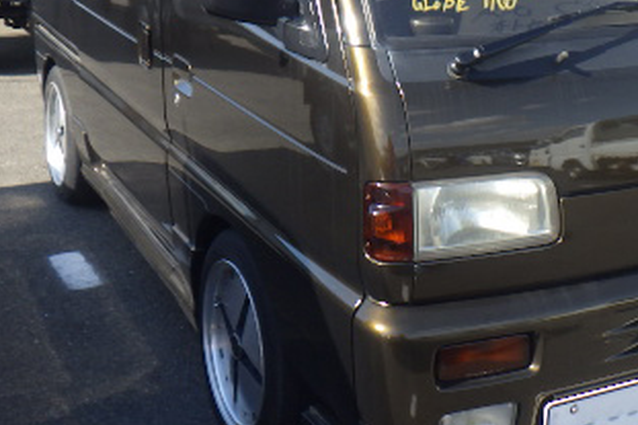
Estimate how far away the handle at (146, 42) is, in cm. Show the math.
Opposite edges: (145, 22), (147, 68)
Physical span ≈ 10.9 cm
Span in the image = √((147 - 145)² + (68 - 22)²) = 46 px
Focal length ≈ 1060 px
Depth = focal length × physical span / span in the image = 1060 × 10.9 / 46 = 251.2 cm
